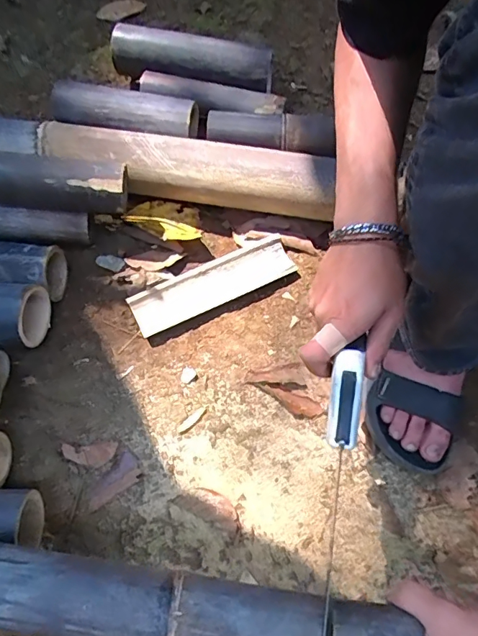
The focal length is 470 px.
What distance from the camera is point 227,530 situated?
505mm

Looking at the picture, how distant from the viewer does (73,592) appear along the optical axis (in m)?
0.336

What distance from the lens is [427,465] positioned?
523 millimetres

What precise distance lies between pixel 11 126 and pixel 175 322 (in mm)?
384

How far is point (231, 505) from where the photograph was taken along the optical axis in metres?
0.519

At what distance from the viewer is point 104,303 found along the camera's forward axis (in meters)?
0.656

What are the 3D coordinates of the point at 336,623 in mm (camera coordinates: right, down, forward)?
(67, 211, 322)

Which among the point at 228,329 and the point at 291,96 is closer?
the point at 228,329

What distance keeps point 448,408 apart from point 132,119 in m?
0.588

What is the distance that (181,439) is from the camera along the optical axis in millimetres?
559

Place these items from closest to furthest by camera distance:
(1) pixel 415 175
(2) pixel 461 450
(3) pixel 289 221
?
(1) pixel 415 175 < (2) pixel 461 450 < (3) pixel 289 221

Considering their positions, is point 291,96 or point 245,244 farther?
point 291,96

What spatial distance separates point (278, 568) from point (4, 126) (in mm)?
697

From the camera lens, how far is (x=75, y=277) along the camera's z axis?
0.685 metres

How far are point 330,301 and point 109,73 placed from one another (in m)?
0.661

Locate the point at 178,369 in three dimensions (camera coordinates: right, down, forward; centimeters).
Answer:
(-7.8, 6.7, 60.6)

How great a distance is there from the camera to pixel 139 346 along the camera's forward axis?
622 millimetres

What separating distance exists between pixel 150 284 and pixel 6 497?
31.5 cm

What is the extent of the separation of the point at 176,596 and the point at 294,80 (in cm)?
77.3

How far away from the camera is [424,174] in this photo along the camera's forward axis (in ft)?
0.952

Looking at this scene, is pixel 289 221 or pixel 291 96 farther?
pixel 291 96

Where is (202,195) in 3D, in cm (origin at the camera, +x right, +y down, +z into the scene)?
(-5.1, -17.4, 66.3)

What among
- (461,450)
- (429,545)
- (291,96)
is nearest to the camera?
(429,545)
